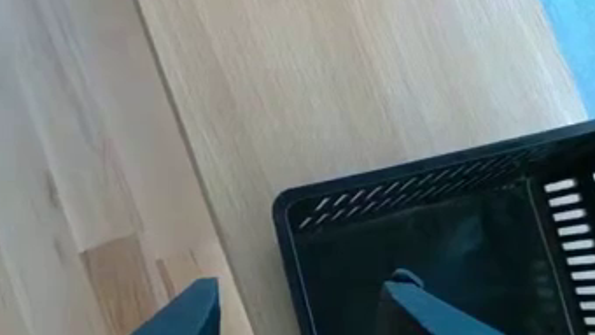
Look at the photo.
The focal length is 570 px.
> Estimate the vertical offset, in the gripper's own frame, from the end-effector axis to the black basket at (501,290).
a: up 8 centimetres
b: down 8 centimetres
b
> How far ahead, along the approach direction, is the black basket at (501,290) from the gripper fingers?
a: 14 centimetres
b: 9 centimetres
a
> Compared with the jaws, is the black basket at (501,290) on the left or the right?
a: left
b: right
b
